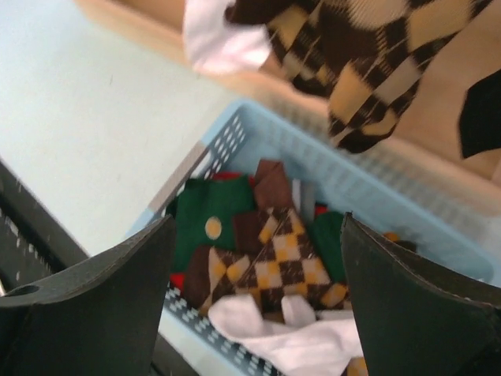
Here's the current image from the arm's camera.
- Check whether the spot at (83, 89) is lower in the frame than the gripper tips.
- No.
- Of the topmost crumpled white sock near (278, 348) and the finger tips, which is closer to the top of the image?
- The finger tips.
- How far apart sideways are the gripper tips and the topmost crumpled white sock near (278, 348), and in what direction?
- Right by 16mm.
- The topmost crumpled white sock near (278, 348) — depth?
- 277mm.
